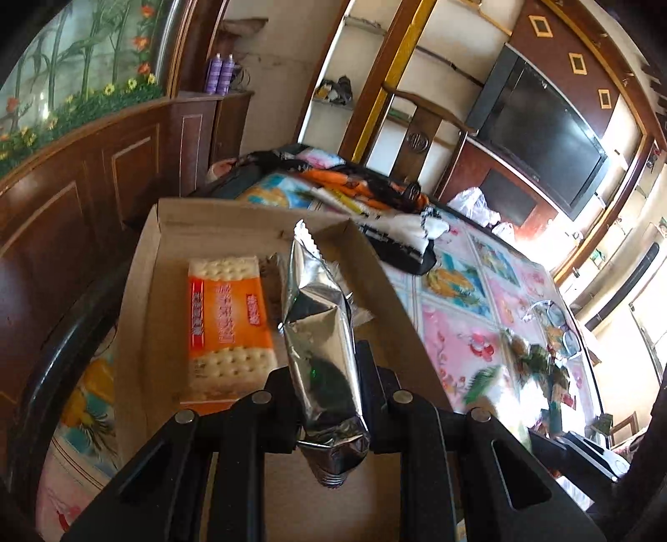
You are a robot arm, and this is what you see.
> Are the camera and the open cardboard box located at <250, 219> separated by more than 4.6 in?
yes
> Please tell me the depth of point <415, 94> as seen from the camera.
It's roughly 78.8 cm from the lens.
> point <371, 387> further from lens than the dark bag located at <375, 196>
no
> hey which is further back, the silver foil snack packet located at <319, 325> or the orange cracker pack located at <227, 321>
The orange cracker pack, by depth.
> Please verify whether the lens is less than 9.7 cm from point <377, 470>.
no
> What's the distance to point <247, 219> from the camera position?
Approximately 23.3 cm.
